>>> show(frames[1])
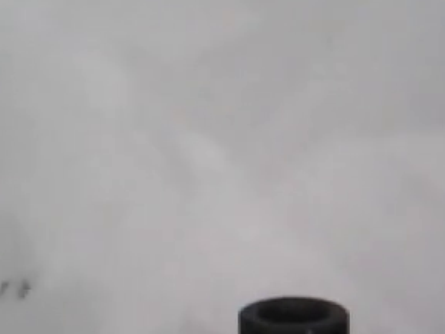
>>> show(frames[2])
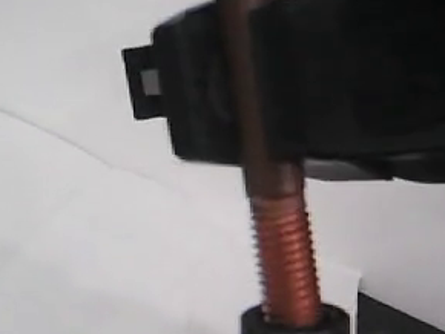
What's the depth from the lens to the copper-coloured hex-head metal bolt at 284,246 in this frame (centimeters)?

Maybe 10.9 cm.

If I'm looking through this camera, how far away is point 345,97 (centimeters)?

14.8 cm, roughly.

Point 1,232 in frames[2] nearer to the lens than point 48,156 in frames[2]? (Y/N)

Y

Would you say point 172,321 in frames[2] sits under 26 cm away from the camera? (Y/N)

N

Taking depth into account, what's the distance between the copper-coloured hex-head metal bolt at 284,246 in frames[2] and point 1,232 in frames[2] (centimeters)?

It comes to 52.7 cm.

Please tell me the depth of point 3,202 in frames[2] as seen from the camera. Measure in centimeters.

Approximately 63.2 cm.

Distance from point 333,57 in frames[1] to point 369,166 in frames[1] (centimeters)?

Best guess: 7.9 cm.

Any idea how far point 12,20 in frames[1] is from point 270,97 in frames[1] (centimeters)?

They're about 15.1 cm apart.

